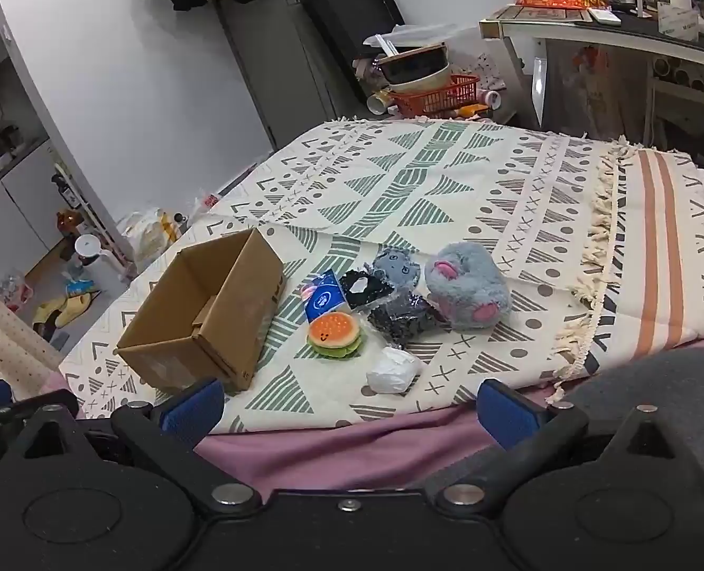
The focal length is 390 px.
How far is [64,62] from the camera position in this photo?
1.026 meters

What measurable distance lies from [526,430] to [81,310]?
1.948 m

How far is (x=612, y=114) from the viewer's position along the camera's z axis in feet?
2.488

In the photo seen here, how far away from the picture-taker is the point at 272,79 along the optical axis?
5.359 feet

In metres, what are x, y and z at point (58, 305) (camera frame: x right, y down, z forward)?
(-1.524, 0.103, 1.636)

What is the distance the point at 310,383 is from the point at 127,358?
0.753 feet

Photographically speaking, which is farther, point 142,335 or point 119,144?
point 119,144

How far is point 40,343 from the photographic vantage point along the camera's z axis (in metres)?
0.800

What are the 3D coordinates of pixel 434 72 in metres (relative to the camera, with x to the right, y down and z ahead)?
(0.182, -0.468, 0.765)

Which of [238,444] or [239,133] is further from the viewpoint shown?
[239,133]

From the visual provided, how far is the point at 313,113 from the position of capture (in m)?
1.659

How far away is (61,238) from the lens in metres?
2.134

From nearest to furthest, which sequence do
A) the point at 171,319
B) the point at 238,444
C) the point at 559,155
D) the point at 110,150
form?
the point at 238,444
the point at 171,319
the point at 559,155
the point at 110,150

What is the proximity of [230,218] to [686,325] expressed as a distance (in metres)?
0.748

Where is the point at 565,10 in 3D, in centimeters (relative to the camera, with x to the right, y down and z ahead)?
(45.8, -58.8, 59.6)

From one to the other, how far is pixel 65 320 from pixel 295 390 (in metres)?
1.718

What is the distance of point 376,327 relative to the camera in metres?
0.424

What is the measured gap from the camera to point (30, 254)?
199.8 cm

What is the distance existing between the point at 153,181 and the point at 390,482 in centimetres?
161.7

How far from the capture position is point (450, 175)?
618 mm

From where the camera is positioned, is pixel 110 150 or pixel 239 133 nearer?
pixel 110 150

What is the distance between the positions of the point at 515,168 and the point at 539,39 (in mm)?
617

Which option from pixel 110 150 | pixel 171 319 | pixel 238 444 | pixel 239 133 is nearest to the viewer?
pixel 238 444
